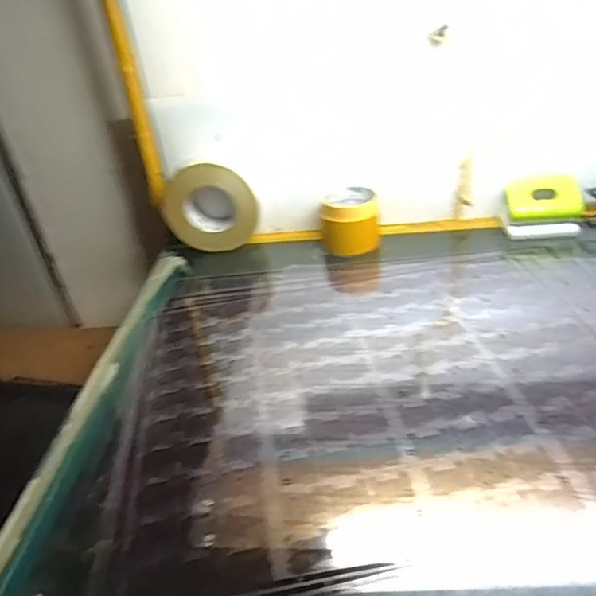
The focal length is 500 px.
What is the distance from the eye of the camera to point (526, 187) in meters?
0.764

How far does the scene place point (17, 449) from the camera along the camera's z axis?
0.869 meters

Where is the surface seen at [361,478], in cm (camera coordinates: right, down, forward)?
(5.3, 15.1, 42.0)

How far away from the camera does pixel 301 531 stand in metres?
0.382

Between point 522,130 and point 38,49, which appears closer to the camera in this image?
point 38,49

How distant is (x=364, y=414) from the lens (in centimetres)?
48.0

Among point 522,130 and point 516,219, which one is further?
point 522,130

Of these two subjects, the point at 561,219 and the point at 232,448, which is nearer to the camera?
the point at 232,448

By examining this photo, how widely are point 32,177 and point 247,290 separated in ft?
1.588

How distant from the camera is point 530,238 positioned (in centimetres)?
76.0

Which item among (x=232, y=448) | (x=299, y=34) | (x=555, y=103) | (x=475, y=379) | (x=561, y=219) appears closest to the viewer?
(x=232, y=448)

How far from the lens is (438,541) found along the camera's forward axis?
74.0 cm

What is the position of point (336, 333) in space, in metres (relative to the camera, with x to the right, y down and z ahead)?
(0.045, 0.042, 0.598)

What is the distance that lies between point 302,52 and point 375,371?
0.922 meters

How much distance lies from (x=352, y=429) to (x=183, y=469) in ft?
0.513

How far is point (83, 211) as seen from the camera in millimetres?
941

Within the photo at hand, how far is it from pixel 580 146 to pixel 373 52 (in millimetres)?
521

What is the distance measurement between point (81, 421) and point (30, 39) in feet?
2.070

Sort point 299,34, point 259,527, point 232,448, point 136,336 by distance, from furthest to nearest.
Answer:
point 299,34 → point 136,336 → point 232,448 → point 259,527

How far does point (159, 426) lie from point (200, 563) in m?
0.157

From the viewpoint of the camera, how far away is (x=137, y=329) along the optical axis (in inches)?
25.66

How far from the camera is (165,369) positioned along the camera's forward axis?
56.9 cm

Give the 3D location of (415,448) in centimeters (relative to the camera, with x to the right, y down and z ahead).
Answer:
(10.4, 13.3, 44.1)
